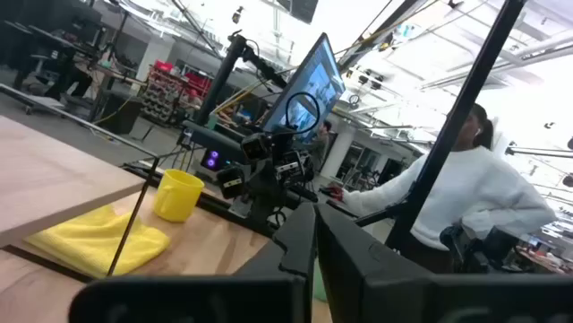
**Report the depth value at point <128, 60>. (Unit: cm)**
About 436.9cm.

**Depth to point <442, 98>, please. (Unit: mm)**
Maybe 4531mm.

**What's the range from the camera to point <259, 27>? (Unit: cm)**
Looks like 450.1cm.

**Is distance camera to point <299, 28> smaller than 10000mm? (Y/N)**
Y.

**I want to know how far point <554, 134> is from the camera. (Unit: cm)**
It's 320.3cm away.

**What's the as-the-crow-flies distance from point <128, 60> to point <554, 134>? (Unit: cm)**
They're about 566.5cm apart.

